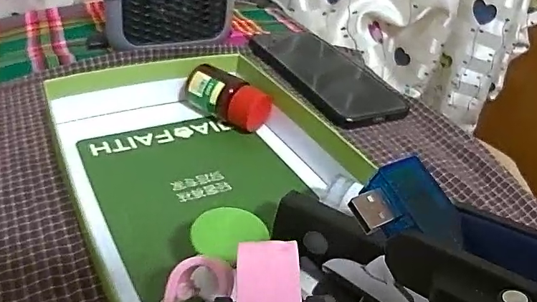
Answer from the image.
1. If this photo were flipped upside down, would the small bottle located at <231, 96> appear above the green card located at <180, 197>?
no
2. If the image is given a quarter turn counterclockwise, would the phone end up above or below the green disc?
above
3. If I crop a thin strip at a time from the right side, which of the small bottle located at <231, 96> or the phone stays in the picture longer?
the small bottle
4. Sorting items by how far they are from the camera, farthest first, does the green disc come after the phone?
yes
